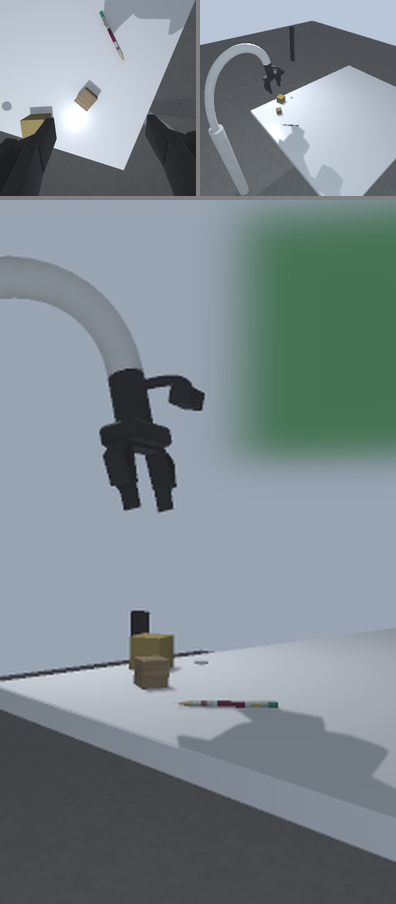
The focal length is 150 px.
how far away is the cube at <32, 123> from the camera in this shot
Estimated at 0.326 meters.
I want to know how far the block at <86, 98> is from the camera.
Maybe 0.329 meters.
Where along the depth axis is the pencil at <111, 34>, counting from the camera?
I'd estimate 0.335 meters.
How far is it from the cube at <32, 123> over to the block at <86, 98>?
Around 0.126 meters, point to point.
what is distance of the coin at <6, 106> to the camera
Close to 0.370 meters.
Roughly how far is pixel <59, 185> from the coin at <6, 106> in the actual scene?
Roughly 1.336 meters.
depth from camera for pixel <101, 30>
About 0.340 meters.
